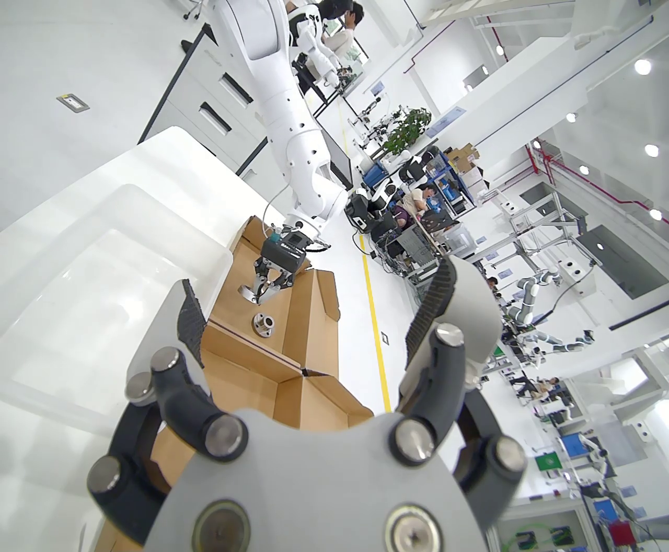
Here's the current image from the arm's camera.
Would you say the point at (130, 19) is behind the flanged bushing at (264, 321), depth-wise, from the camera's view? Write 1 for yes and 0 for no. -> 1
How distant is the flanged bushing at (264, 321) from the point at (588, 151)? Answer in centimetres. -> Roughly 716.9 cm in a straight line.
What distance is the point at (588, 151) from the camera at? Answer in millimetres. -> The point at (588, 151) sits about 4569 mm away.
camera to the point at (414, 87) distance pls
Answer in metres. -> Estimated at 6.108 m.
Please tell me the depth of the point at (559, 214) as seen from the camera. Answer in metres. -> The camera is 3.458 m from the point at (559, 214).
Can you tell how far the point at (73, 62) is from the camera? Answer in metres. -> The depth is 1.598 m.
